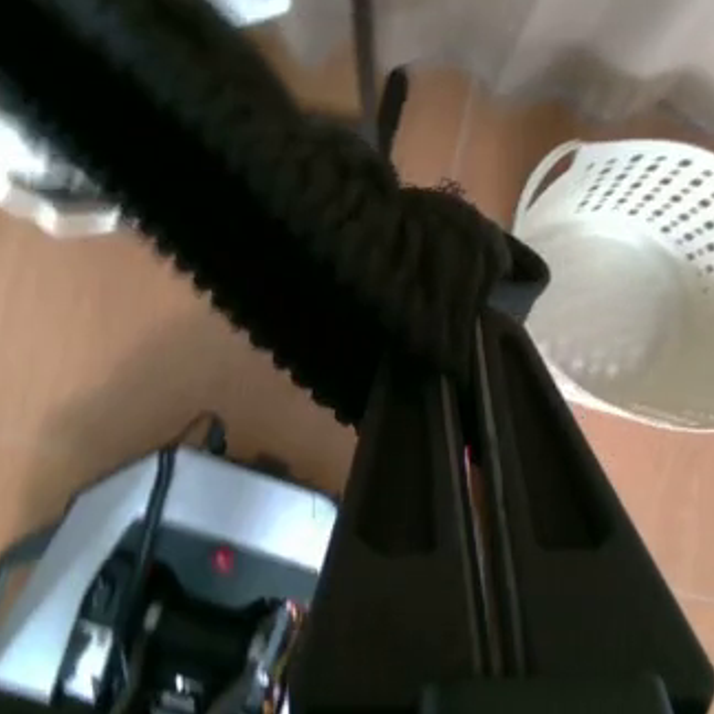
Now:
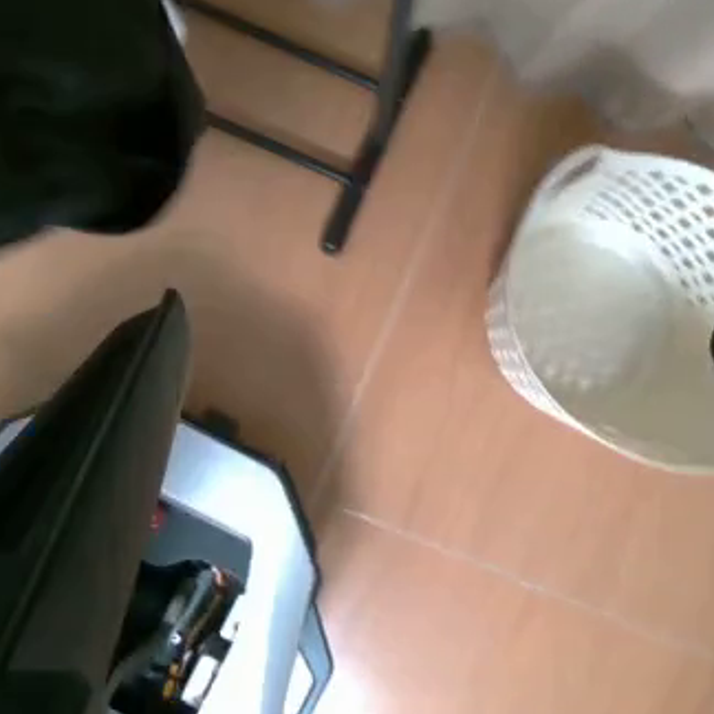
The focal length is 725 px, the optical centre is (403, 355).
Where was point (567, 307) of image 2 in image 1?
[582, 300]
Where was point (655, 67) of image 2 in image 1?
[619, 57]
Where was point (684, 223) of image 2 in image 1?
[675, 199]
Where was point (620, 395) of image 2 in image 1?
[648, 374]
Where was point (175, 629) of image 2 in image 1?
[260, 668]
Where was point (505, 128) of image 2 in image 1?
[491, 144]
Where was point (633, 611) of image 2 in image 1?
[706, 585]
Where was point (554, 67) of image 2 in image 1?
[524, 78]
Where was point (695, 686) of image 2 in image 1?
out of view
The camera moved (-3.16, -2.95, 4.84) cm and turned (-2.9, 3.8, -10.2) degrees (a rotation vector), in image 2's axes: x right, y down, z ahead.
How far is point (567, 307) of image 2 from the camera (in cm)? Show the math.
Same point in image 1: (582, 300)
Lens distortion: small
Without the rotation = (582, 300) rotated by (2.9, -3.8, 10.2) degrees = (543, 292)
Disparity in x = 543 - 567 = -24 px
Pixels from centre = 543 - 403 = 140 px
Depth = (focal length * move right - pixels from centre * move ahead) / disparity = (725 * (-3.16) - 140 * 4.84) / (-24) = (-2291 - 677.6) / (-24) = -2968.6 / (-24) = 123.7 cm
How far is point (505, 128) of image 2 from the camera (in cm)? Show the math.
Same point in image 1: (491, 144)
Lens distortion: small
Without the rotation = (491, 144) rotated by (2.9, -3.8, 10.2) degrees = (483, 120)
Disparity in x = 483 - 505 = -22 px
Pixels from centre = 483 - 403 = 80 px
Depth = (focal length * move right - pixels from centre * move ahead) / disparity = (725 * (-3.16) - 80 * 4.84) / (-22) = (-2291 - 387.2) / (-22) = -2678.2 / (-22) = 121.7 cm
